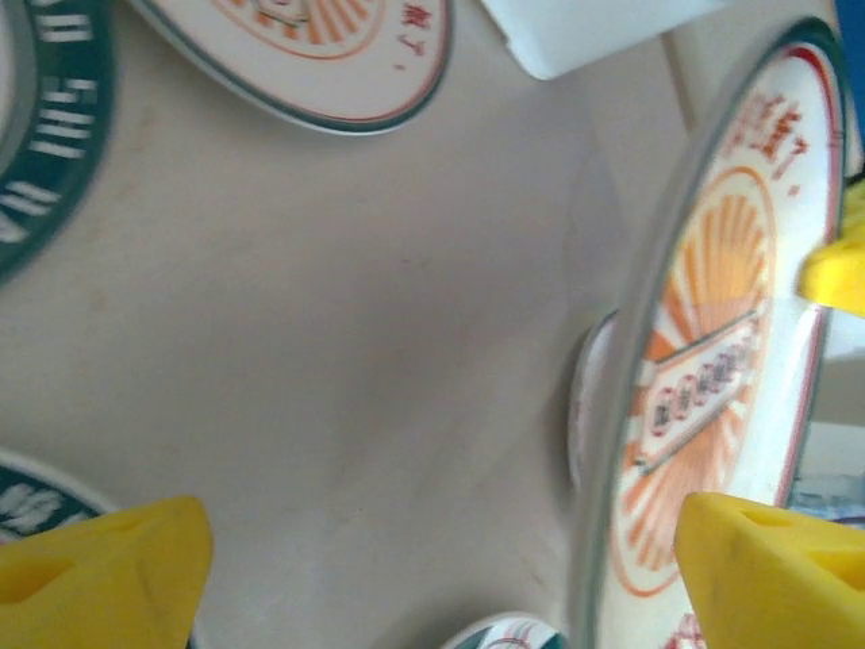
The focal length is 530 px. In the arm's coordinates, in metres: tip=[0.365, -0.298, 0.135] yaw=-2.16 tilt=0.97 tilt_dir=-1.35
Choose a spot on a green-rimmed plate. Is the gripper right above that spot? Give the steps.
Green-rimmed plate: pixel (56, 43)
Going straight down, the gripper lands at: (196, 480)
Gap right in the picture ≈ -0.054 m
Gap up in the picture ≈ 0.124 m
Picture right, in the arm's axes = (cos(yaw), sin(yaw)) = (cos(-2.16), sin(-2.16)) = (-0.556, -0.831)
Picture up, in the arm's axes = (-sin(yaw), cos(yaw)) = (0.831, -0.556)
Move = gap right * picture right + gap up * picture up = -0.054 * (-0.556, -0.831) + 0.124 * (0.831, -0.556) = (0.133, -0.024) m
Target = tip + move = (0.365, -0.298) + (0.133, -0.024) = (0.498, -0.322) m
Length of the move = sqrt(0.133^2 + (-0.024)^2) = 0.135 m
Lined up (within 0.02 m)? 0.135 >= 0.02, so no
